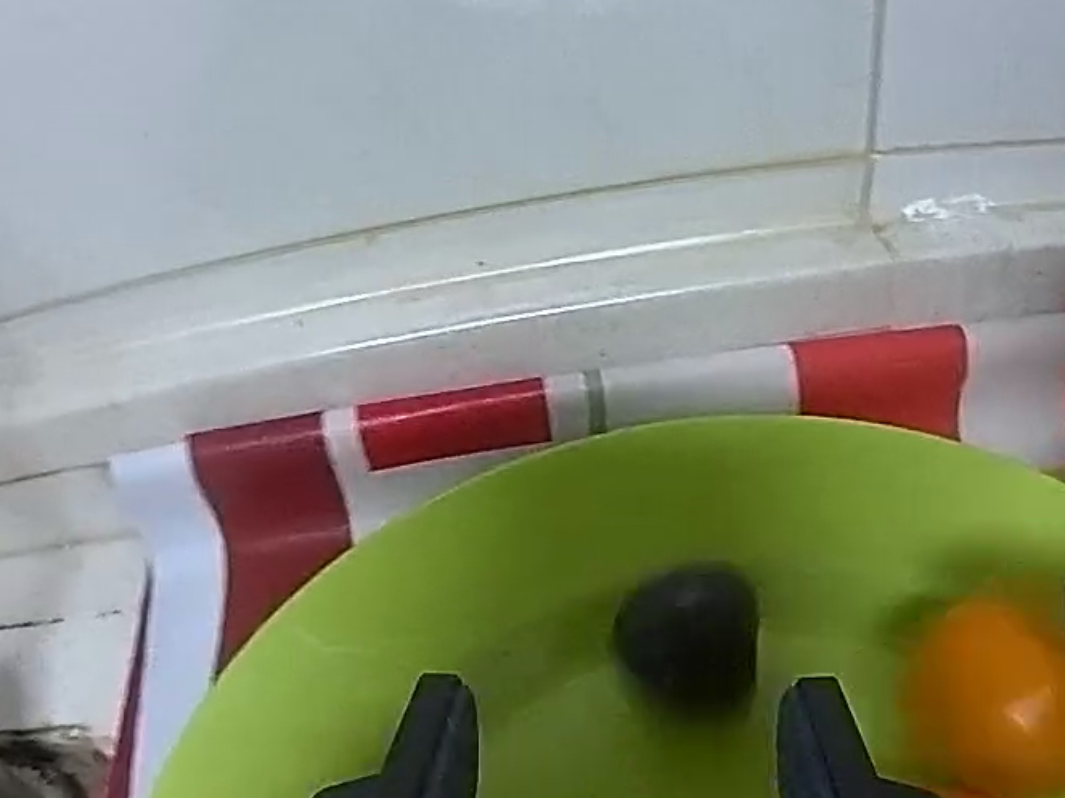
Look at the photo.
grip width for the dark fruit at (x=686, y=635): 0.027 m
sensor-to-dark fruit at (x=686, y=635) distance: 0.178 m
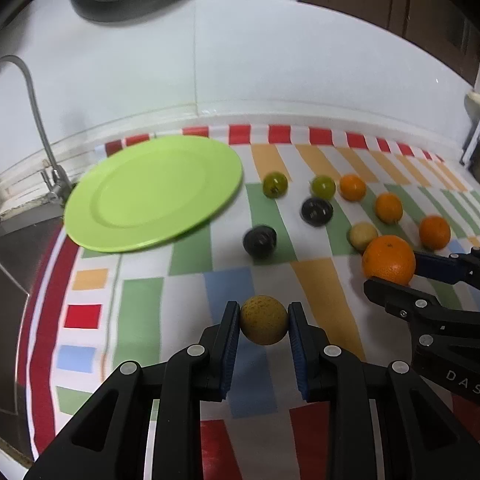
grip width for the small yellow-brown fruit at (x=263, y=319): 0.024 m
sensor-to-lime-green plate distance: 0.229 m
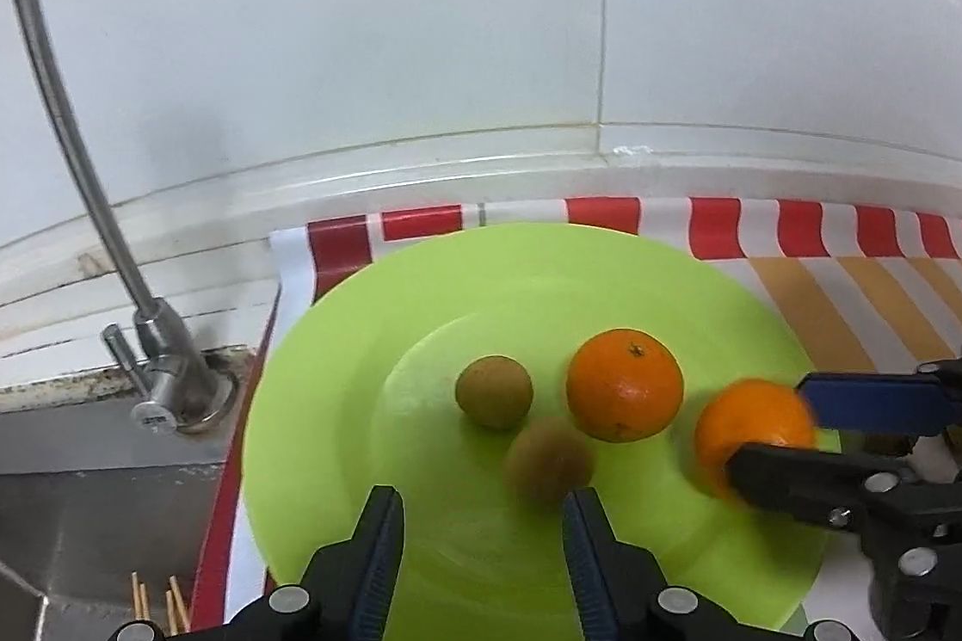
grip width for the brown round fruit at (x=490, y=386): 0.026 m
sensor-to-brown round fruit at (x=490, y=386) distance: 0.179 m
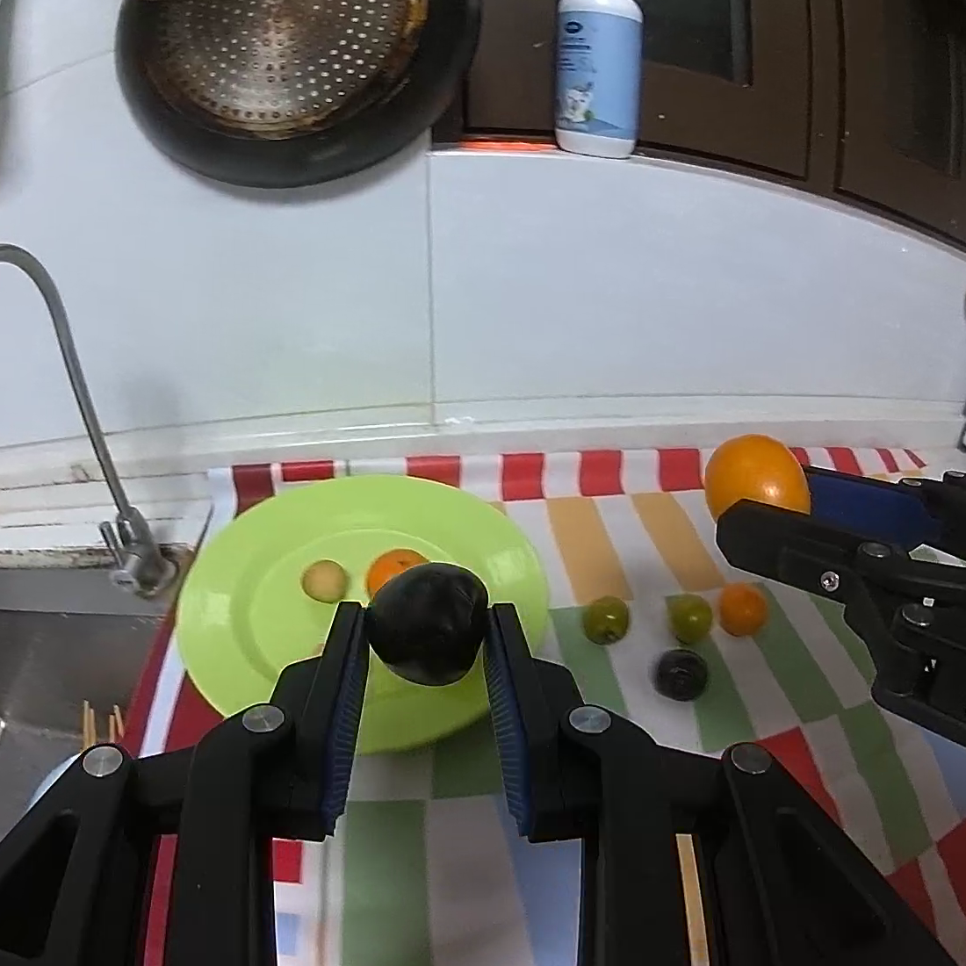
sensor-to-lime-green plate distance: 0.301 m
